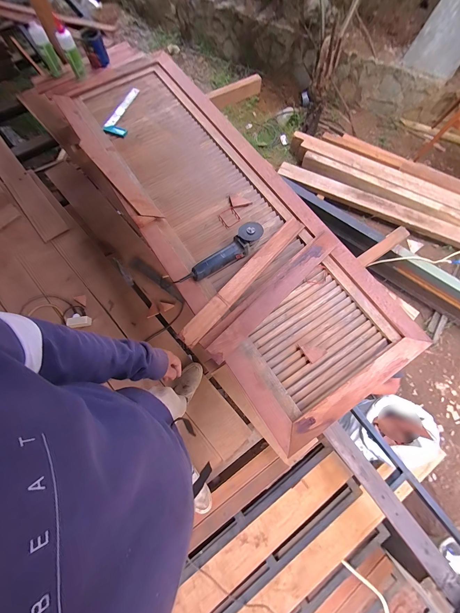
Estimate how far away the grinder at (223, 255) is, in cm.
90.8
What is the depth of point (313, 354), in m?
0.838
